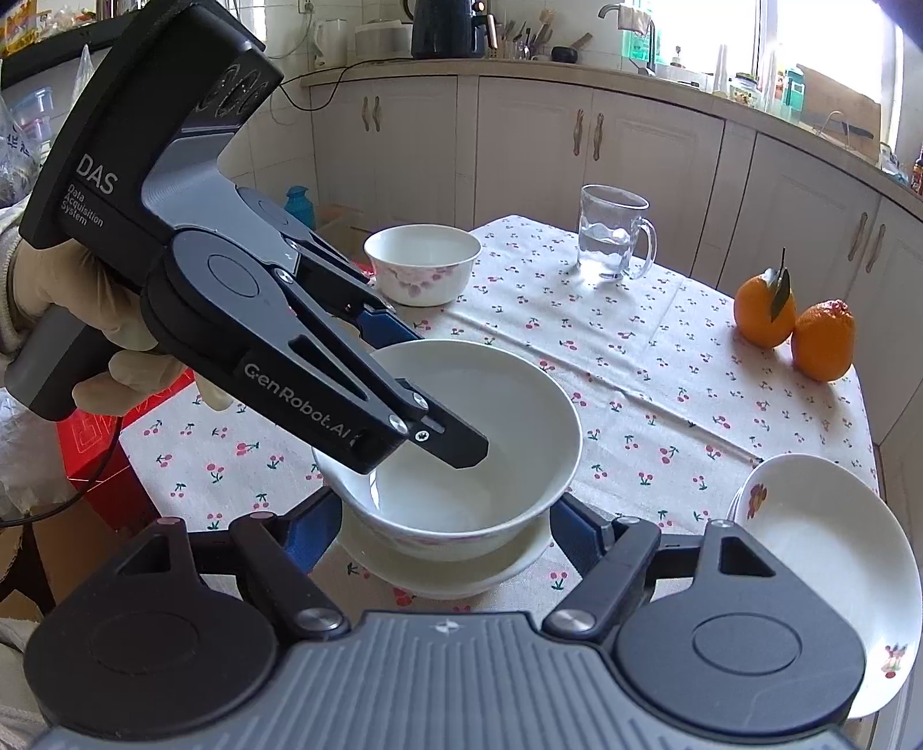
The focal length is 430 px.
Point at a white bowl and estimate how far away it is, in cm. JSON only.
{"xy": [405, 269], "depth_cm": 35.2}
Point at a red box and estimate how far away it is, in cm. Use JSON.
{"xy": [116, 495], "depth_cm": 30.8}
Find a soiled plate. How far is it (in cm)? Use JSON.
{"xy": [806, 509], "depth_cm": 21.0}
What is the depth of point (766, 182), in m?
0.76
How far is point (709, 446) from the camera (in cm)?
28.0
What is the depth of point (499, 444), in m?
0.18
